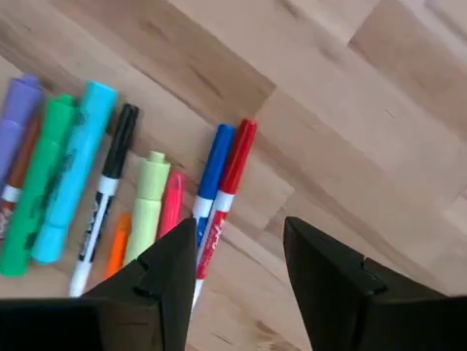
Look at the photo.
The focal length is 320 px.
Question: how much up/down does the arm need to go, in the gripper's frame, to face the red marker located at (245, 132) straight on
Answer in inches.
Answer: 0.5 inches up

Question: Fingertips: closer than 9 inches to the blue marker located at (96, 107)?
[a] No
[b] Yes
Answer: [b] Yes

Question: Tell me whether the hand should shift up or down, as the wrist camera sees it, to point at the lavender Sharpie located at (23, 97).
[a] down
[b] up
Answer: [b] up

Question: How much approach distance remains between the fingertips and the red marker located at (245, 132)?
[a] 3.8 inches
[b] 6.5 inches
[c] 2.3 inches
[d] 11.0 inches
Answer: [a] 3.8 inches

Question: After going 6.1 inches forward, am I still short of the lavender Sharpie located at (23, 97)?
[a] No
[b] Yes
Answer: [a] No

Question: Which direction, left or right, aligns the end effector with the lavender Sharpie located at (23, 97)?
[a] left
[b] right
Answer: [a] left

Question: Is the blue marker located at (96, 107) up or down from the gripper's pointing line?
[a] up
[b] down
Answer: [a] up

